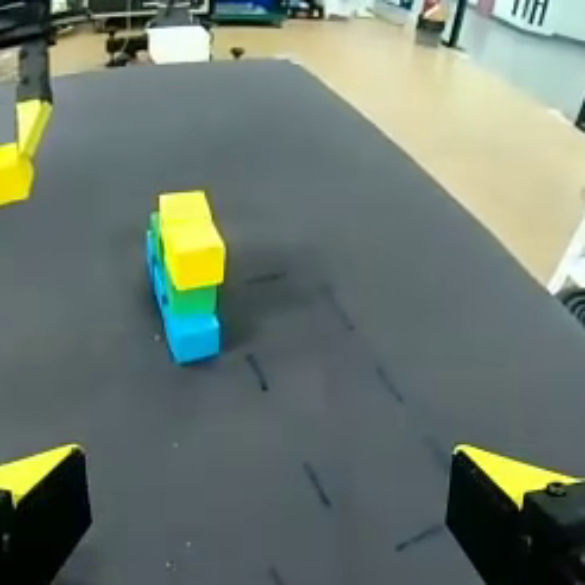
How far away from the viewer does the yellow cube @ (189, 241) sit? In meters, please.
It's 0.294 meters away.
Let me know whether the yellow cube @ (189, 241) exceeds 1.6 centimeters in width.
Yes.
